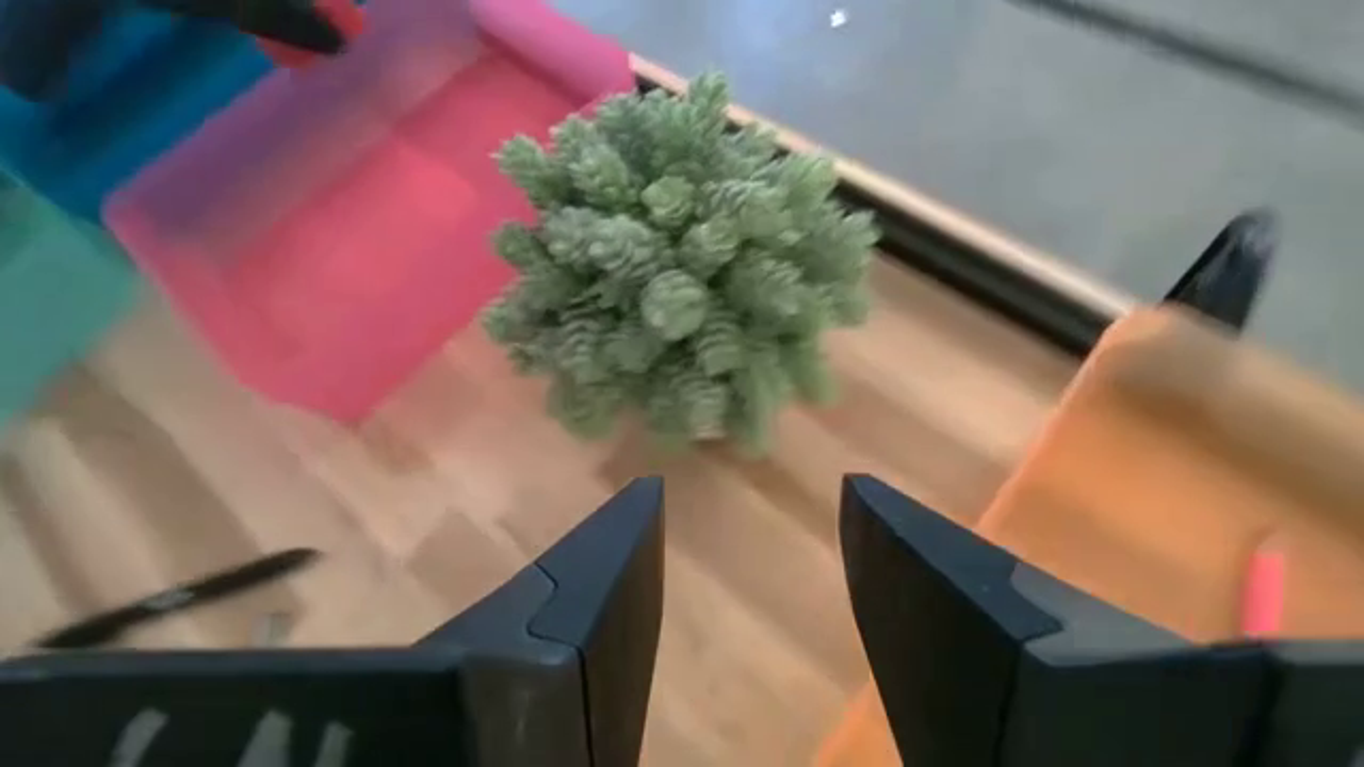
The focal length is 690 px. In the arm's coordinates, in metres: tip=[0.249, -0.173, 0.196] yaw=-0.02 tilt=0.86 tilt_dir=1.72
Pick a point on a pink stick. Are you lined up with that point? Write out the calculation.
Pink stick: at (1267, 591)
Where the gripper would land, going straight down: (811, 654)
Error right in the image ≈ 0.180 m
Error up in the image ≈ 0.020 m
Image right, in the arm's axes = (cos(yaw), sin(yaw)) = (cos(-0.02), sin(-0.02)) = (1.000, -0.020)
Image up, in the arm's axes = (-sin(yaw), cos(yaw)) = (0.020, 1.000)
Move = error right · image right + error up · image up = 0.180 · (1.000, -0.020) + 0.020 · (0.020, 1.000) = (0.180, 0.016) m
Goal = tip + move = (0.249, -0.173) + (0.180, 0.016) = (0.429, -0.157) m
Length of the move = √(0.180² + 0.016²) = 0.181 m
Lined up (within 0.02 m)? 0.181 ≥ 0.02, so no
